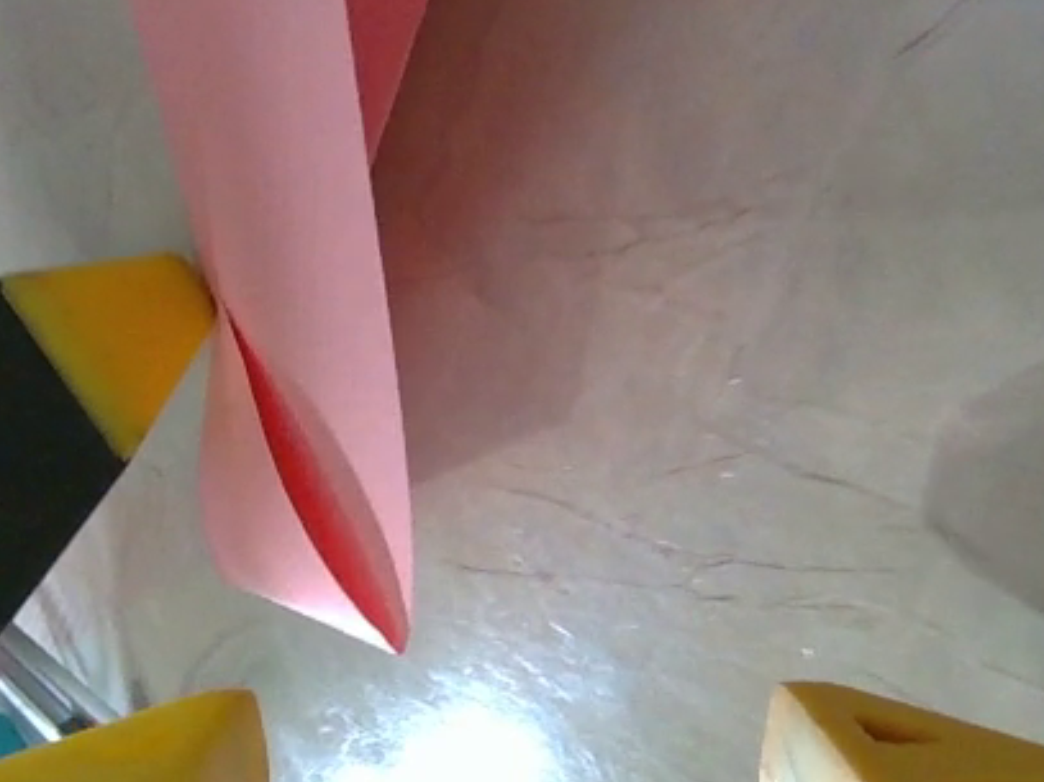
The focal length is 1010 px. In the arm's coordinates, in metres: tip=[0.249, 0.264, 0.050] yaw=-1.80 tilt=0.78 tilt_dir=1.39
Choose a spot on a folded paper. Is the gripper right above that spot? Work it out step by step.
Folded paper: pixel (293, 132)
Where the gripper would land: (756, 542)
Error right in the image ≈ -0.075 m
Error up in the image ≈ 0.037 m
Image right, in the arm's axes = (cos(yaw), sin(yaw)) = (cos(-1.80), sin(-1.80)) = (-0.227, -0.974)
Image up, in the arm's axes = (-sin(yaw), cos(yaw)) = (0.974, -0.227)
Move = error right · image right + error up · image up = -0.075 · (-0.227, -0.974) + 0.037 · (0.974, -0.227) = (0.053, 0.065) m
New position = tip + move = (0.249, 0.264) + (0.053, 0.065) = (0.302, 0.329) m
Distance to move = √(0.053² + 0.065²) = 0.084 m
Lined up (within 0.02 m)? 0.084 ≥ 0.02, so no
